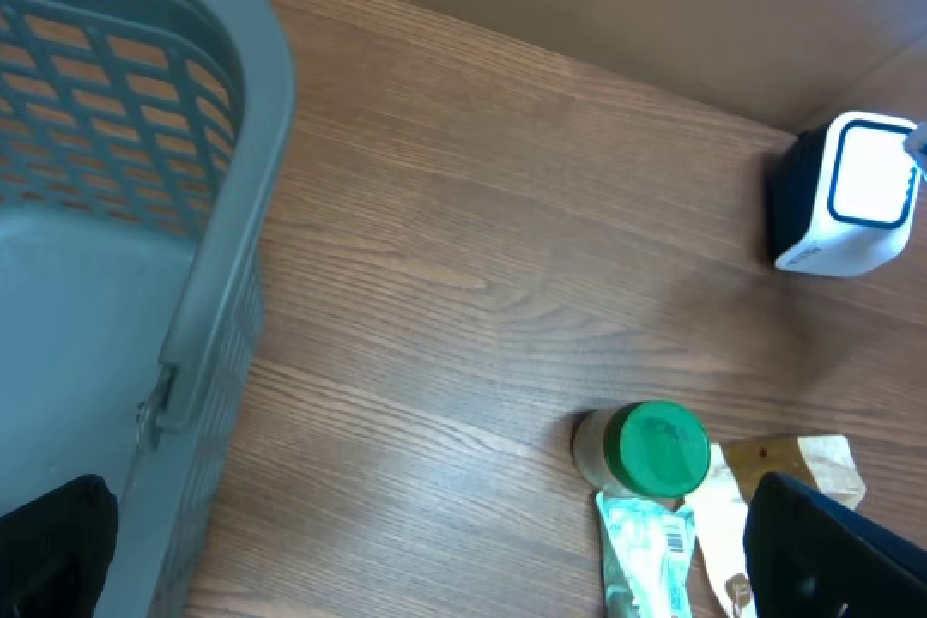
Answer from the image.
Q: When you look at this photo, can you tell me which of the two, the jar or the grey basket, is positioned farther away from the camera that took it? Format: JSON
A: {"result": "jar"}
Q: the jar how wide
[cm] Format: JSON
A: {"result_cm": 6.1}
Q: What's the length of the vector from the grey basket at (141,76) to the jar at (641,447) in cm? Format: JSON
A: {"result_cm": 36.7}
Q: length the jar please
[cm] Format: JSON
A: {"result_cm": 9.6}
